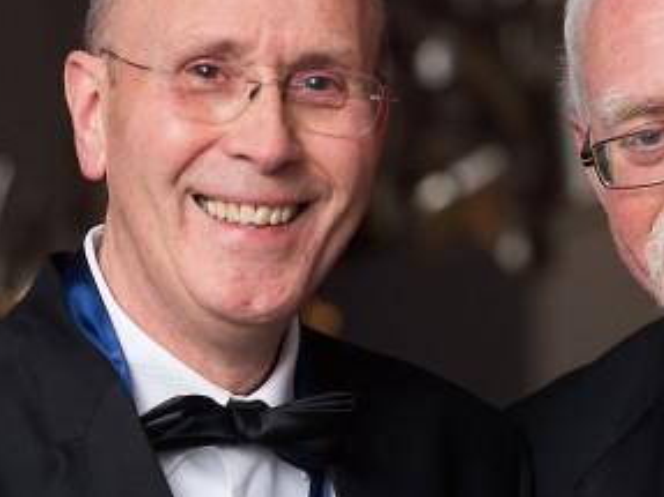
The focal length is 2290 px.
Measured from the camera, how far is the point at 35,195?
13011 mm

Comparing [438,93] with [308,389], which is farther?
[438,93]

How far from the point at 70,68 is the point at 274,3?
0.89 ft

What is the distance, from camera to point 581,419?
2.58 m

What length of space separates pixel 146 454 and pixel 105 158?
348 millimetres

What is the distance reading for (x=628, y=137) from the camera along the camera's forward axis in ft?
7.73

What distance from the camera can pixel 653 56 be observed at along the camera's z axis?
2341 mm

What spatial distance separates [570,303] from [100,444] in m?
7.44

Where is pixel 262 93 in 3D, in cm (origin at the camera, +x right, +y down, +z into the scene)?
(-7, -15, 224)

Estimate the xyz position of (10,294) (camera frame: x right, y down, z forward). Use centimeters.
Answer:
(-98, 14, 708)

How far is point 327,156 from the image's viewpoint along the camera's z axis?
228cm

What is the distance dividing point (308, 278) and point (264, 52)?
0.74 feet

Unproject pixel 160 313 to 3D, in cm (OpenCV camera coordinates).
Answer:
(-17, 7, 231)

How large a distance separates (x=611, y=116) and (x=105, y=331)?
564 mm

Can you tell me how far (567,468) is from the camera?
2.53 meters

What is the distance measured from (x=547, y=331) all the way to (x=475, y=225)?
2.40 m

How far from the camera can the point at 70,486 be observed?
7.16 ft

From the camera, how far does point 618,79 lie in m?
2.37

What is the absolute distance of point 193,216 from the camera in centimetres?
224

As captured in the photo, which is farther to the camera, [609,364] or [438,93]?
[438,93]
